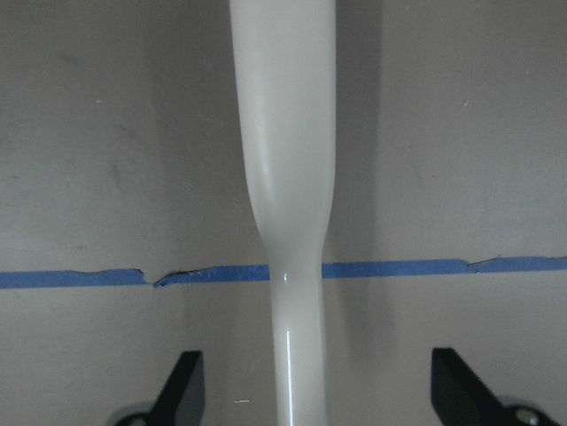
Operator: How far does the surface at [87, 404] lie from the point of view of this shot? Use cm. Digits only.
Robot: 25.3
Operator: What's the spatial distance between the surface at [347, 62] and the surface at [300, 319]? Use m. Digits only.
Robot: 0.127
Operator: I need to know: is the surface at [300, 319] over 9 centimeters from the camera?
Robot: Yes.
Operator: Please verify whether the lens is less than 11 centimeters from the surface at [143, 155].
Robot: No.
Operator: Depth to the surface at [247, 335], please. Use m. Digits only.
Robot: 0.250
